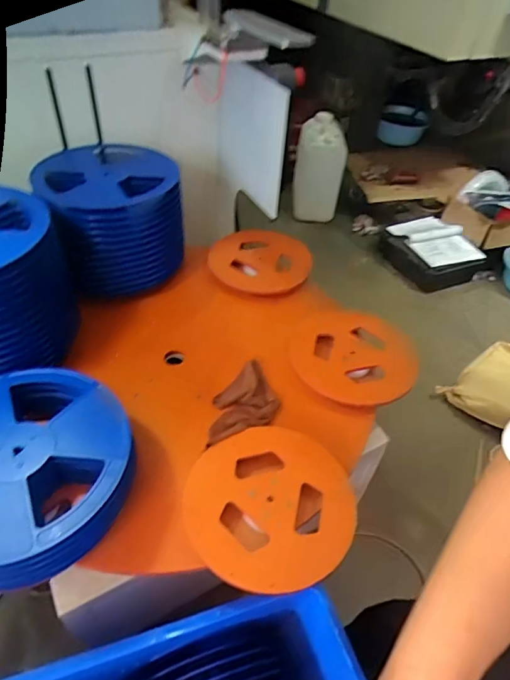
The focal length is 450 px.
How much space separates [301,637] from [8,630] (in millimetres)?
664

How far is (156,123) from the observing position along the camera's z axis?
1334 millimetres

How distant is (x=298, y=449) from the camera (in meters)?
0.810

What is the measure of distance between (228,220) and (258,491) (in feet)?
3.514

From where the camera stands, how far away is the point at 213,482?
0.756 m

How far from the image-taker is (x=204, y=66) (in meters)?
1.229

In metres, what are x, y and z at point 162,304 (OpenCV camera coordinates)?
(-0.234, -0.090, 1.157)

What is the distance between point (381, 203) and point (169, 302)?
167.3 centimetres

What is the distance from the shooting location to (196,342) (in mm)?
1056

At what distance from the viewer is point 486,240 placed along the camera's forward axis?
208.8cm

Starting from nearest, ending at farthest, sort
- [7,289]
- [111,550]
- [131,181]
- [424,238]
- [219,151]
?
[111,550] → [7,289] → [131,181] → [219,151] → [424,238]

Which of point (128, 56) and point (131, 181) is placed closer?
point (131, 181)

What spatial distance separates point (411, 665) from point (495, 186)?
236.0 centimetres

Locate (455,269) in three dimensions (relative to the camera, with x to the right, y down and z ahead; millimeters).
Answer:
(914, -319, 2071)

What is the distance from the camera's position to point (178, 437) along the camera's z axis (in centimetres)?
87.5

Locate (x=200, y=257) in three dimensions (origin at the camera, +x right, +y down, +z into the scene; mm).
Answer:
(-149, -227, 1251)

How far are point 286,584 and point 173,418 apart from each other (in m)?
0.377

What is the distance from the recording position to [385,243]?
215.2cm

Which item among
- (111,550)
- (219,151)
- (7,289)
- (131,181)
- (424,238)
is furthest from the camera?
(424,238)

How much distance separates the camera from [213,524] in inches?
27.83

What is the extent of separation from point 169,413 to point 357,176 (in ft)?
6.957

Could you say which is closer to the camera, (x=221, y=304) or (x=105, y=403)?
(x=105, y=403)

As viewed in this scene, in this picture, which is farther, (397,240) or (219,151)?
(397,240)
